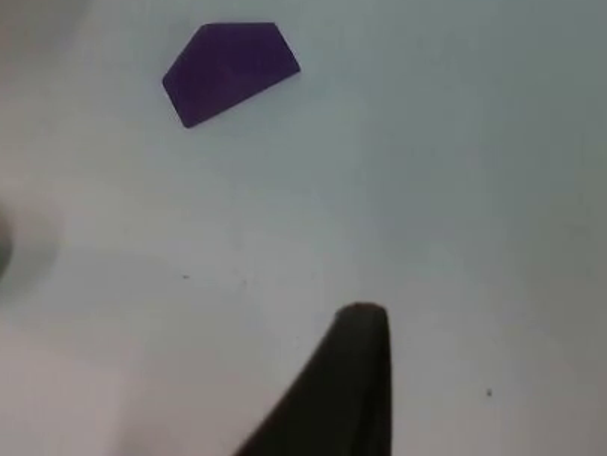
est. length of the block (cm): 6
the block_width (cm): 4
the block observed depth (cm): 40
